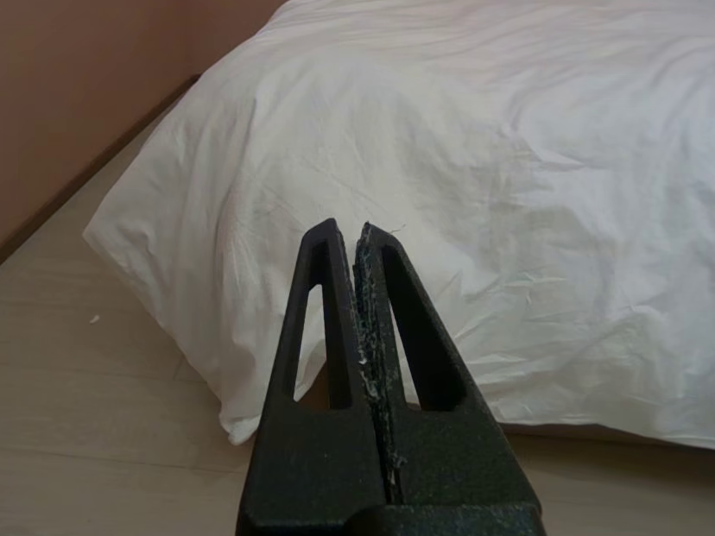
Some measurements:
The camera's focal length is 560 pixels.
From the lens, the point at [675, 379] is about 703 mm away.
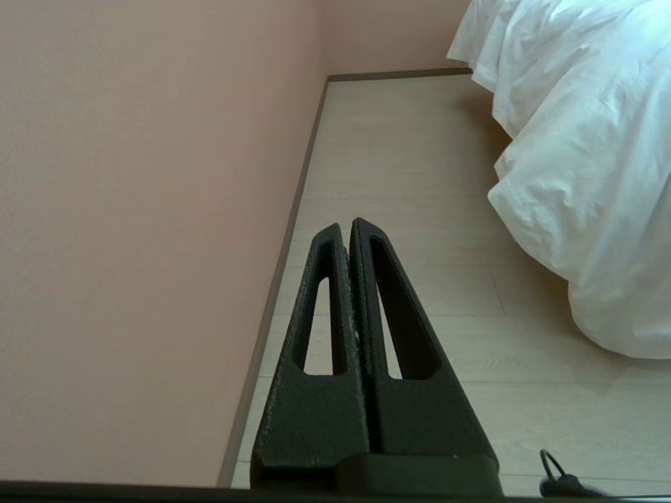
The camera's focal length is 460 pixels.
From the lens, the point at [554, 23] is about 1070 mm away.
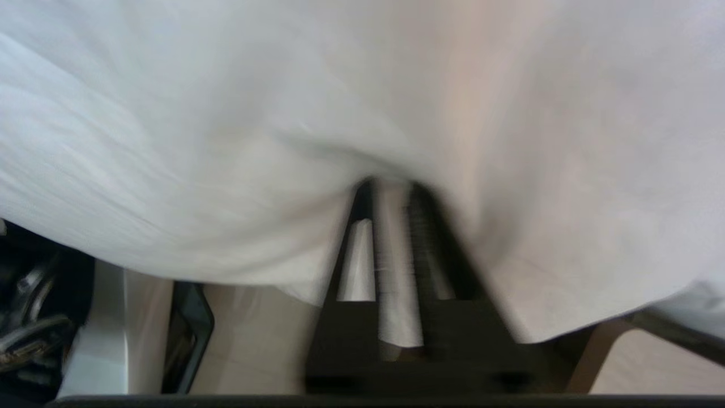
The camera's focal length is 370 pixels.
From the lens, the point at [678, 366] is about 276 mm away.
